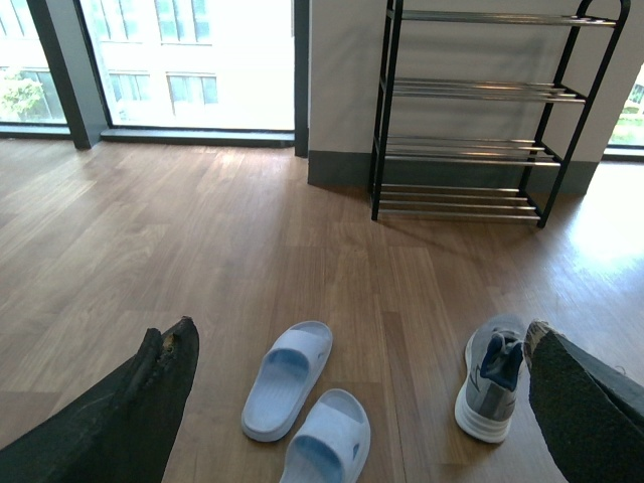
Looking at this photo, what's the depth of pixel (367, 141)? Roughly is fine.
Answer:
1239 mm
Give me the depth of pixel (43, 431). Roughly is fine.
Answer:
62 mm
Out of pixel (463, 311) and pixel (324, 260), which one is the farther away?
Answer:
pixel (324, 260)
